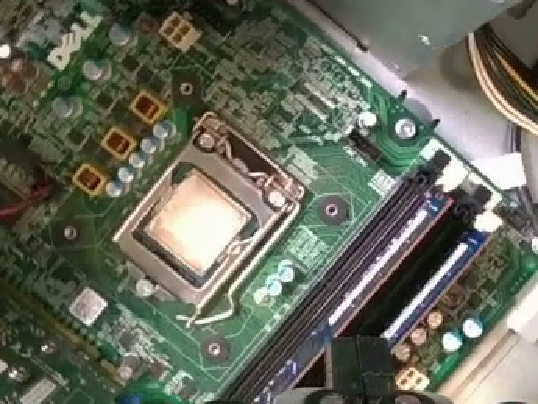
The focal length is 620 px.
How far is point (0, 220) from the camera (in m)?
0.249
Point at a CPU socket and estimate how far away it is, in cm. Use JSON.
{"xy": [222, 202], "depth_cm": 24.4}
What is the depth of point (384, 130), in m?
0.246
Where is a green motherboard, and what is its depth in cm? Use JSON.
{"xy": [159, 155], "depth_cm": 24.5}
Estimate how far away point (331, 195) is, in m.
0.248
